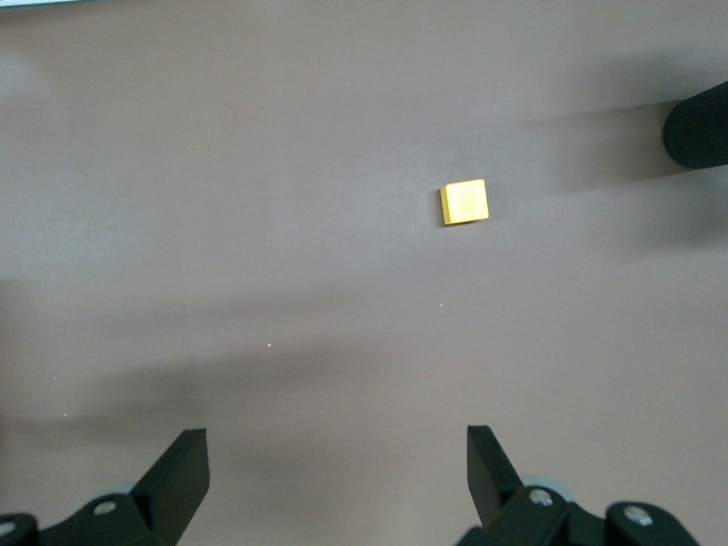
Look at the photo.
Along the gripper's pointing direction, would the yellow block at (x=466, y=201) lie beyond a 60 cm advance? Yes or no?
no
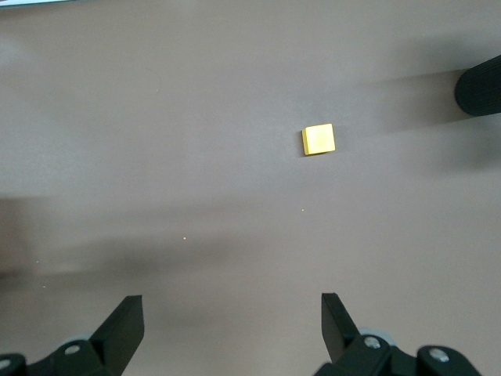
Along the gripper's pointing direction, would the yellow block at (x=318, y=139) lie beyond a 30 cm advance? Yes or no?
yes
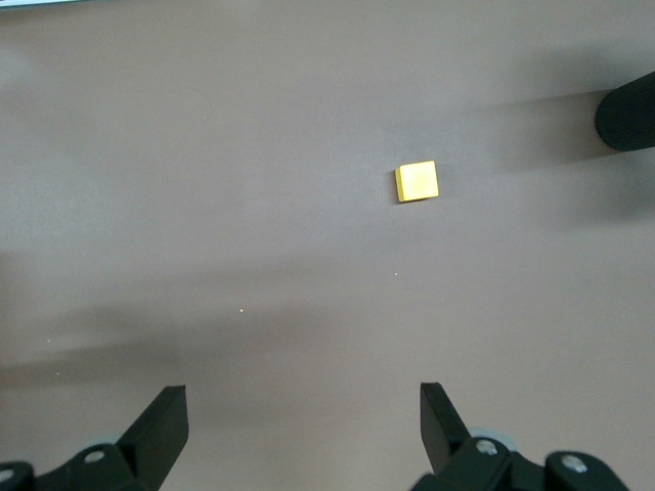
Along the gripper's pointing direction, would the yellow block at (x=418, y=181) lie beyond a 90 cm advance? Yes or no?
no
